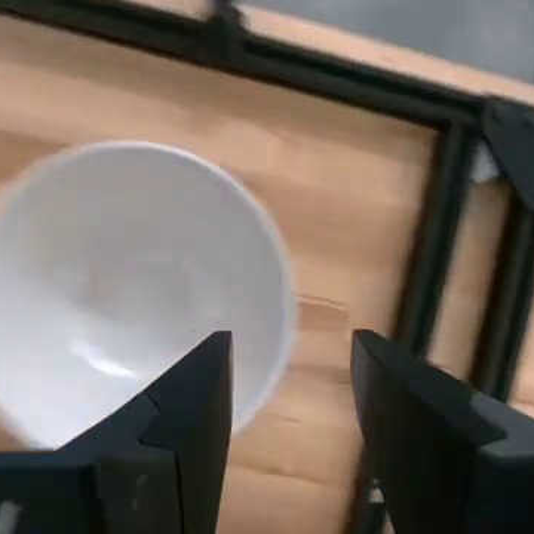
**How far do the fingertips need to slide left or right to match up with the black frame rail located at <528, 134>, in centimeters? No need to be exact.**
It's 15 centimeters to the right.

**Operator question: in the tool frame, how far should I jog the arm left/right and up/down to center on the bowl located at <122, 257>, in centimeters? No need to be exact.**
Move 9 centimeters to the left and 4 centimeters down.

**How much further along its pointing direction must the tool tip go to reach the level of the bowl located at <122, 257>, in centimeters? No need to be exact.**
Looks like 18 centimeters.

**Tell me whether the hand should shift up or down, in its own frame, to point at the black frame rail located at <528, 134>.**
You'd move up.

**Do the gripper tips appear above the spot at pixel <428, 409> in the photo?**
Yes.

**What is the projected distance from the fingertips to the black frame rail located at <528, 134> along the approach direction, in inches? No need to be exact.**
About 8 inches.

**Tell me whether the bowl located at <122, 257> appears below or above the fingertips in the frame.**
In the frame, the bowl located at <122, 257> is above the fingertips.

